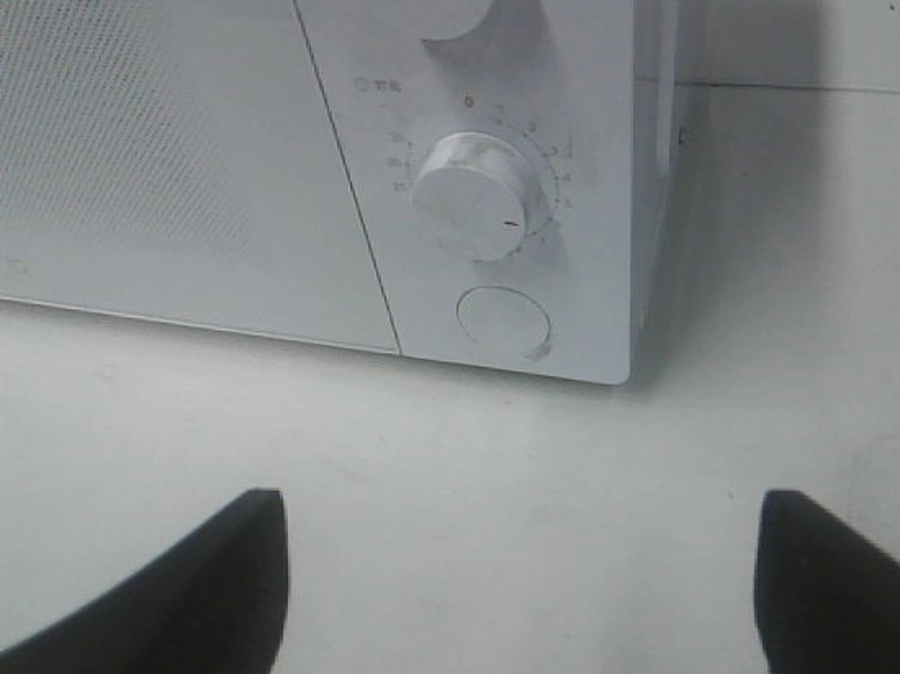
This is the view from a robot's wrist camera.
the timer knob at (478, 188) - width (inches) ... 1.4
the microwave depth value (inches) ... 10.2
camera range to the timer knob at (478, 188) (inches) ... 9.4
